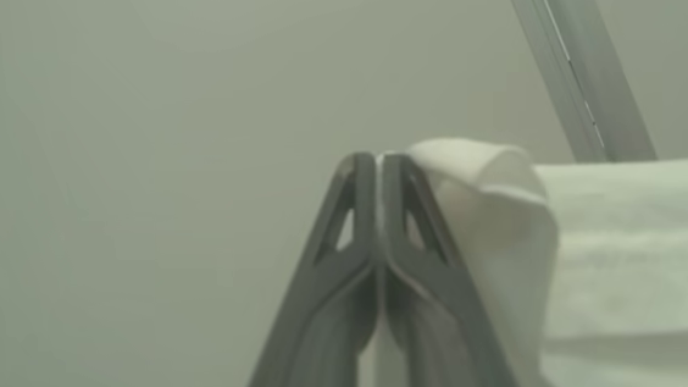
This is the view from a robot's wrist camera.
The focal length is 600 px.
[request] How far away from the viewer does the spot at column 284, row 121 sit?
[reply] 0.498 m
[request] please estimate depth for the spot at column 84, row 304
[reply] 0.487 m
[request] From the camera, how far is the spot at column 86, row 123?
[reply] 0.483 m
